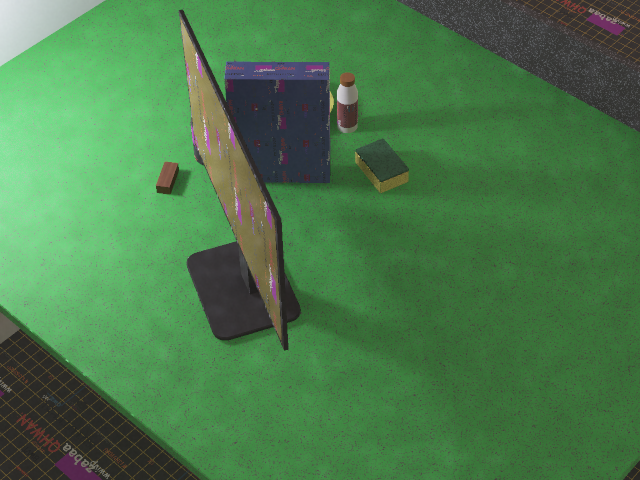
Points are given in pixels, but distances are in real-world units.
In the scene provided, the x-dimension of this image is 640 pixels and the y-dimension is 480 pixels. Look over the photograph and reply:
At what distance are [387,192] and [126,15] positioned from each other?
0.81 meters

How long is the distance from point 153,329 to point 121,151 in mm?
478

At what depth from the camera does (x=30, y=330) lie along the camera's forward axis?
2.39m

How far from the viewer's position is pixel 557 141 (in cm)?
269.4

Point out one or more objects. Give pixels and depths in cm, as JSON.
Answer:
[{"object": "bottle", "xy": [347, 104], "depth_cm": 265.7}, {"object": "box", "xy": [283, 117], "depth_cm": 248.9}]

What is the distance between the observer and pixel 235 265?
2470 millimetres

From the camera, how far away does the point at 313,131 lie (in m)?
2.52

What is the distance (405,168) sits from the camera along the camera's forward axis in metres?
2.60

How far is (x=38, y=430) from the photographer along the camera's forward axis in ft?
10.55

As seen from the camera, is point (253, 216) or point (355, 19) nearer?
point (253, 216)

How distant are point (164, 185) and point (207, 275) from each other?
0.25m

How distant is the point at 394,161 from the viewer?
8.556 feet

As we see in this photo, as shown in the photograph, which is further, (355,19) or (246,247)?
(355,19)

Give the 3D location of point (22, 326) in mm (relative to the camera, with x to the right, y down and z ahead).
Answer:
(-554, 161, 2407)

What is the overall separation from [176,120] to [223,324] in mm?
570

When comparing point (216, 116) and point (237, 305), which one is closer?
point (216, 116)

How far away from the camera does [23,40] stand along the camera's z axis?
2.89 metres

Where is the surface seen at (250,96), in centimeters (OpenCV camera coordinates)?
(-13.2, -27.2, 245.0)
